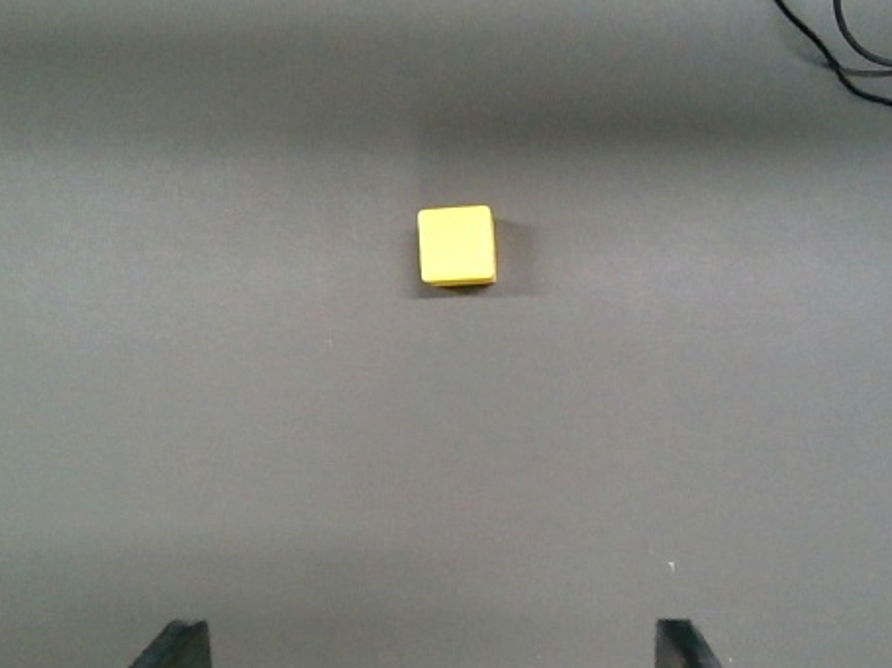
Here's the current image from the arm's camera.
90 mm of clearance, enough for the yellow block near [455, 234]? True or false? True
